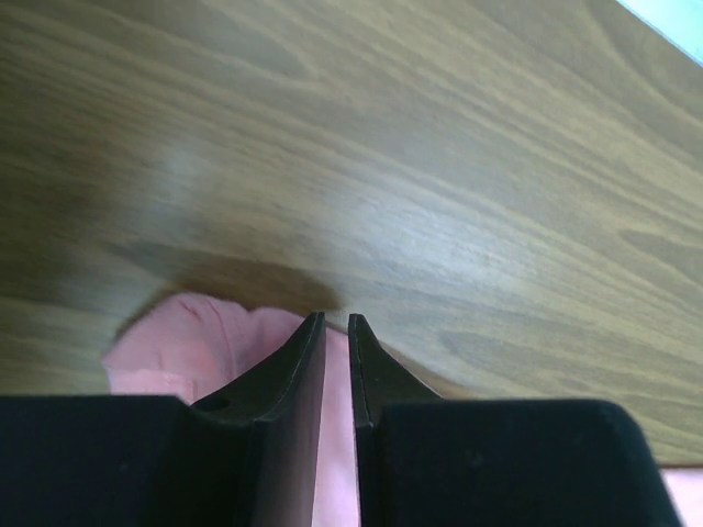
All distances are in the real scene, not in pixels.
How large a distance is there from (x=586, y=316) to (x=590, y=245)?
33 millimetres

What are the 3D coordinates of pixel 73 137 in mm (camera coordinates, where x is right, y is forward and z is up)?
(-81, 123, 38)

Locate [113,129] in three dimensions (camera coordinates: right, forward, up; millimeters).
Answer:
(-70, 124, 41)

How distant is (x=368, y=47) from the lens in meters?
0.136

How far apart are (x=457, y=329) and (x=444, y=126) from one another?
8.0cm

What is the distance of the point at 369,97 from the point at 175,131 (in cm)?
6.2

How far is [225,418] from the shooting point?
2.58 inches

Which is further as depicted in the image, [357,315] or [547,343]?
[547,343]

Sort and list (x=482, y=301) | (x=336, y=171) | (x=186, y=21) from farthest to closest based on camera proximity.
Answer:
(x=482, y=301) > (x=336, y=171) > (x=186, y=21)

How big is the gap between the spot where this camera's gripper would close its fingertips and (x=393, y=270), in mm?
30

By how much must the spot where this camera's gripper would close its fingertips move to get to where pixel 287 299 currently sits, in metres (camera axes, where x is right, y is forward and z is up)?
(-0.017, 0.004, 0.008)

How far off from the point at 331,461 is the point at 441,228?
0.343 ft

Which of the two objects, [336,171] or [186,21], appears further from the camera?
[336,171]

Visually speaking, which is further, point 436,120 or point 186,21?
point 436,120

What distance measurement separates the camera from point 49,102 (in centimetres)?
11.9

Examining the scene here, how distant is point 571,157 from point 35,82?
0.589 feet

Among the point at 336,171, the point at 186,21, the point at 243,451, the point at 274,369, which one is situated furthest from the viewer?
the point at 336,171

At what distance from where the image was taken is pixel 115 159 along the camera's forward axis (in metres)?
0.127

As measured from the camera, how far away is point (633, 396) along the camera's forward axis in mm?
215

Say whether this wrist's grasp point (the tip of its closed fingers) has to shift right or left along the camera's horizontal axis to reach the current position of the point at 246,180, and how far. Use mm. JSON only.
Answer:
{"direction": "left", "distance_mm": 28}

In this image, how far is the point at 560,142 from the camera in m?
0.163

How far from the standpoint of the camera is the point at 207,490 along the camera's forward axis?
0.045 m

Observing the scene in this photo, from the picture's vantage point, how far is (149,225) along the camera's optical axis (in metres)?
0.135

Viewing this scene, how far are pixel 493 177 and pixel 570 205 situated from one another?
0.038 metres

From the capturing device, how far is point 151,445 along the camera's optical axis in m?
0.033

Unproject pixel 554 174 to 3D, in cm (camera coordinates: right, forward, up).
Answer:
(7.8, 16.7, 3.7)

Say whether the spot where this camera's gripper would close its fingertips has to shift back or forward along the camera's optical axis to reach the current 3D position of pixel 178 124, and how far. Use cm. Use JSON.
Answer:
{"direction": "back", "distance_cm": 2.1}
